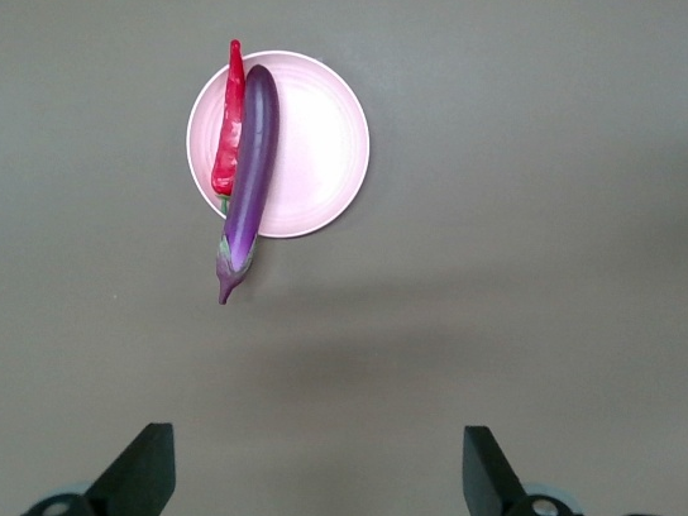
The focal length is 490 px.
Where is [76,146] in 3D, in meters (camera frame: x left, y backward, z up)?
(0.302, -0.554, 0.127)

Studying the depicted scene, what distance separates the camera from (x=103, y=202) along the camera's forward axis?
564mm

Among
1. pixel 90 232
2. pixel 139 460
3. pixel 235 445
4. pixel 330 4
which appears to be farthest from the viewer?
pixel 235 445

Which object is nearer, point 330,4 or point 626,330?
point 330,4

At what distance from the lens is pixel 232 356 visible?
0.590 metres

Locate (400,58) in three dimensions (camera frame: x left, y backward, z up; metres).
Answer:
(-0.062, -0.530, 0.218)

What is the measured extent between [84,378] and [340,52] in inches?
19.32

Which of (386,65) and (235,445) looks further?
(235,445)

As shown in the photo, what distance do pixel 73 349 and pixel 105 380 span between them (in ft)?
0.172

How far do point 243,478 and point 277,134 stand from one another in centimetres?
42.2

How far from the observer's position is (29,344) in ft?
1.949

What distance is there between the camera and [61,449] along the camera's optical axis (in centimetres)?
61.7

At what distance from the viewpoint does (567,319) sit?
572 millimetres

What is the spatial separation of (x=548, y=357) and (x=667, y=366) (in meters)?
0.144

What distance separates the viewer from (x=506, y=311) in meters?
0.572

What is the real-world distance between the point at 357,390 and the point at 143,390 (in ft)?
0.854

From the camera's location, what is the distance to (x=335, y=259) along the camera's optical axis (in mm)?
568

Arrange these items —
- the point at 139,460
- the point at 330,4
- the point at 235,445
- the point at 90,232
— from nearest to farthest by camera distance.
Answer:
the point at 139,460 < the point at 330,4 < the point at 90,232 < the point at 235,445

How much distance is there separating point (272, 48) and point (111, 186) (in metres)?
0.240

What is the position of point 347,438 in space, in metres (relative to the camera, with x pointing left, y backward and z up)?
(-0.004, -0.604, -0.221)

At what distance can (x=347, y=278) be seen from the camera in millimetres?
571

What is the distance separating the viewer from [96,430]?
2.005ft

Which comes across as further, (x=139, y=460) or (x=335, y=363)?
(x=335, y=363)
